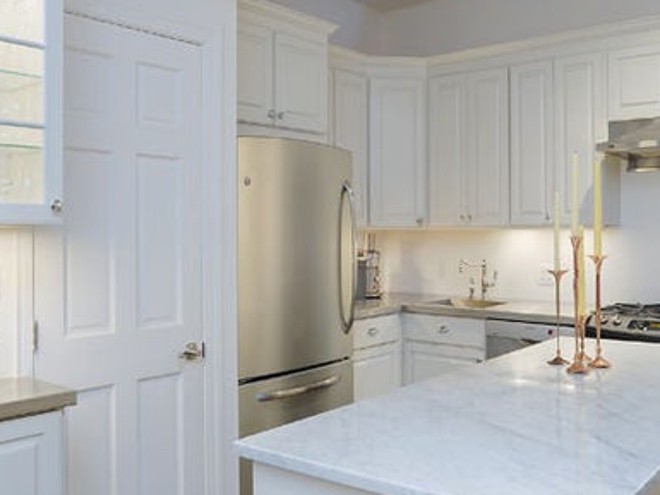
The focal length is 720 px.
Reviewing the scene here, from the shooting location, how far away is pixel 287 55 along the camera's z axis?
12.2ft

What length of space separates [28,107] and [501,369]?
63.4 inches

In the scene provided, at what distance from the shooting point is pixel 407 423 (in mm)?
1637

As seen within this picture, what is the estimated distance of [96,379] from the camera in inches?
101

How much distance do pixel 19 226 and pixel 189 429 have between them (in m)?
0.99

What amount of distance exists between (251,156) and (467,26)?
7.87 feet

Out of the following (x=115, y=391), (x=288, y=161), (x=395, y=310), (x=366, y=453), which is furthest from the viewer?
(x=395, y=310)

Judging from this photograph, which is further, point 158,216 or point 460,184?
point 460,184

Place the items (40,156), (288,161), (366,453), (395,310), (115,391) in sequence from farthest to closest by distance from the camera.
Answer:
1. (395,310)
2. (288,161)
3. (115,391)
4. (40,156)
5. (366,453)

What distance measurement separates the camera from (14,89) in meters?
2.18

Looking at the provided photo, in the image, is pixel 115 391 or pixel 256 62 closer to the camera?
pixel 115 391

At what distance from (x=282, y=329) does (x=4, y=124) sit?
4.96ft

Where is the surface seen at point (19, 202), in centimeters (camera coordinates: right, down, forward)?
(-90, -13, 218)

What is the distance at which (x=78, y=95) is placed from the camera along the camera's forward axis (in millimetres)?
2500

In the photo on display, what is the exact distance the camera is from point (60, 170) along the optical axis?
2.26 meters

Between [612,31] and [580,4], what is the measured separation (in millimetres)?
573

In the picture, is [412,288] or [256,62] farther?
[412,288]

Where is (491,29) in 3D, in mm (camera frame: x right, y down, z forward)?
(1073, -1448, 4705)

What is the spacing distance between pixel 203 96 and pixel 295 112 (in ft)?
3.14

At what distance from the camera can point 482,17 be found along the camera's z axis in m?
4.75

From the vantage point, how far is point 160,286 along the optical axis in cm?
276

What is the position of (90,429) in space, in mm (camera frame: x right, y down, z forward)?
(-809, 615, 2559)

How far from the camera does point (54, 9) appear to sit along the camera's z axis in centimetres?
223
